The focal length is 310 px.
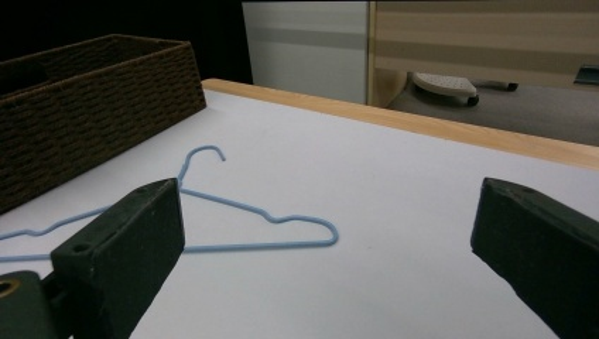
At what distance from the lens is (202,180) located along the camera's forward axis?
0.396 meters

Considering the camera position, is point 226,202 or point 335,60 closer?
point 226,202

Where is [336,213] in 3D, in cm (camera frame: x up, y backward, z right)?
(-4.7, -32.3, 4.0)

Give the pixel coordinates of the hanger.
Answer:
(269, 216)

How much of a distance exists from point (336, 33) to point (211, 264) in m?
1.427

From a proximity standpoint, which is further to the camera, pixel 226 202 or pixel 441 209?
pixel 226 202

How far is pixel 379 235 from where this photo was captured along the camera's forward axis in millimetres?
294

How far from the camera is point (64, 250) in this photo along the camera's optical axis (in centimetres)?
5.8

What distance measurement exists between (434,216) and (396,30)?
4.169ft

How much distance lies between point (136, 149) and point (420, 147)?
1.388 ft

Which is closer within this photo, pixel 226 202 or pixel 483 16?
pixel 226 202

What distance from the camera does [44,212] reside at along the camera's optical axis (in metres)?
0.374

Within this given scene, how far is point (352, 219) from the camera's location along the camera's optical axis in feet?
1.032

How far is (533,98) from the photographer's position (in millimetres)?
1686

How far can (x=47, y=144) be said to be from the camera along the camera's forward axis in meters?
0.393

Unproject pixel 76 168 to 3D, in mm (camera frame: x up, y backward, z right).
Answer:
(1, -426, -310)

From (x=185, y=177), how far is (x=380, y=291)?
0.283 m

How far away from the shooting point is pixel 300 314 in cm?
23.8
